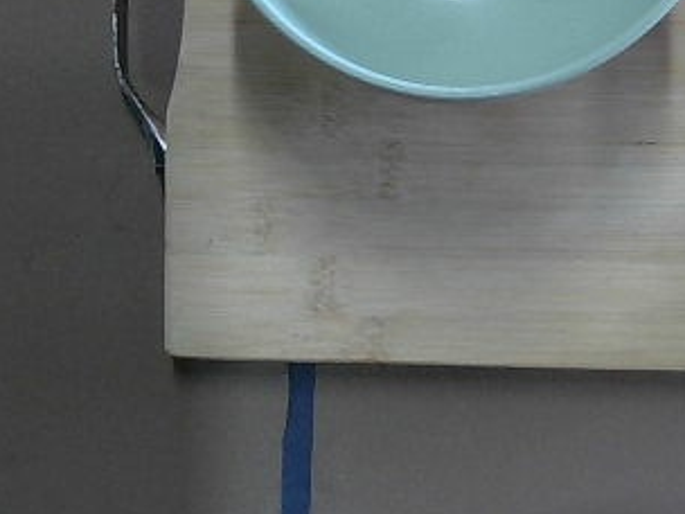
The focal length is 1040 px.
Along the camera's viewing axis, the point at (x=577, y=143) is 0.331m out.
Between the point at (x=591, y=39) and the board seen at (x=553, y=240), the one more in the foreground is the point at (x=591, y=39).
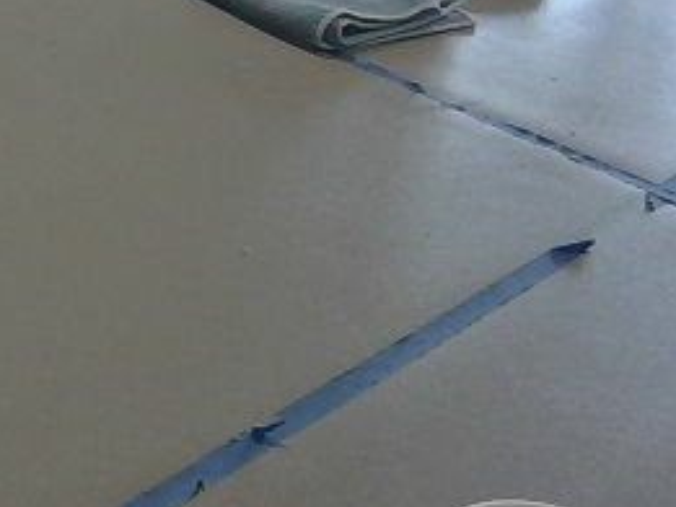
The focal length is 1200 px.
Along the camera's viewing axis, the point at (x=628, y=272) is 0.476m out.
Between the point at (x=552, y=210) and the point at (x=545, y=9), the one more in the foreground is the point at (x=552, y=210).
